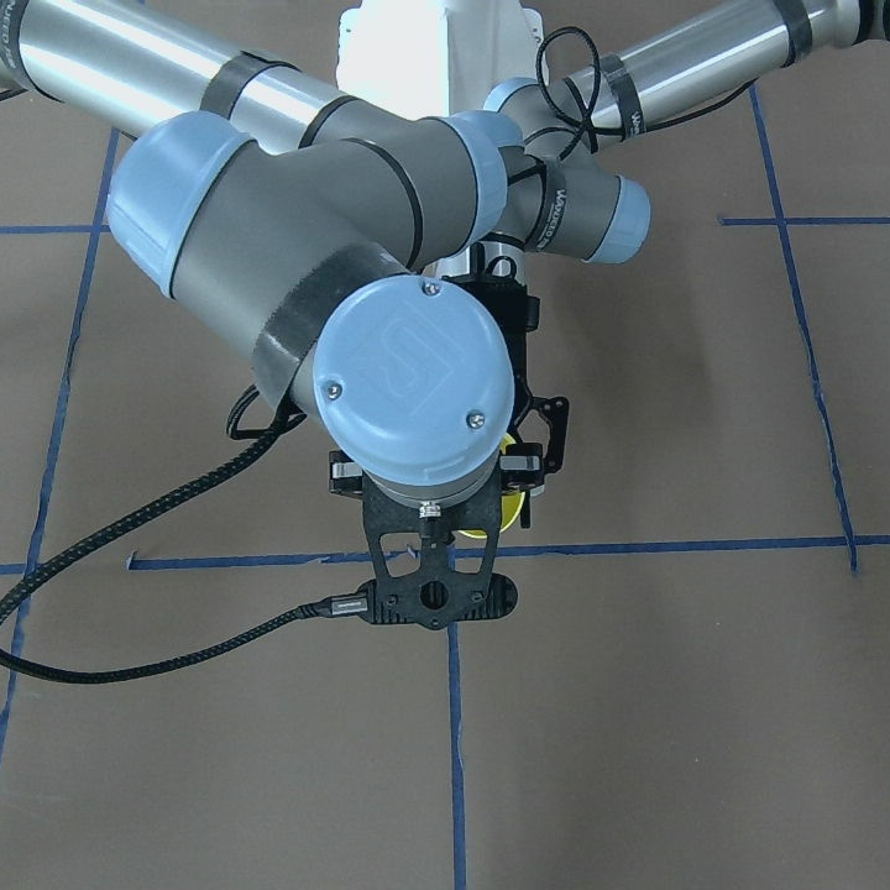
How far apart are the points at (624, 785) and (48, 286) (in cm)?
79.5
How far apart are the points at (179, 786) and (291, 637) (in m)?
0.154
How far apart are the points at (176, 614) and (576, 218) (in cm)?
51.4
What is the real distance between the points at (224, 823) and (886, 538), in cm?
67.8
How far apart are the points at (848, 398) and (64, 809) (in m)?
0.853
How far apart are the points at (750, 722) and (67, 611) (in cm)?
64.1
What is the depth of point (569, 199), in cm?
70.4
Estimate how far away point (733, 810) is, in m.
0.752
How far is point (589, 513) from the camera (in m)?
0.856
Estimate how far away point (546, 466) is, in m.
0.671
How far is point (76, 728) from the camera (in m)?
0.754
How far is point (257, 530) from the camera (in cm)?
83.7
